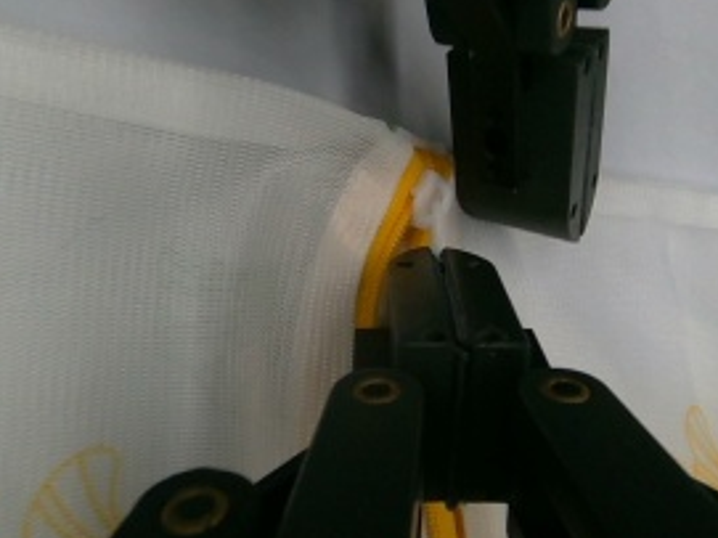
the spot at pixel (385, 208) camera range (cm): 10.6
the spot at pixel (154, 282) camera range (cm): 9.9
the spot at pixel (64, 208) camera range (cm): 9.5
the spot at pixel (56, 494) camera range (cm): 8.8
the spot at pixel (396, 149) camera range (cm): 11.9
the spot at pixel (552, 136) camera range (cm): 9.4
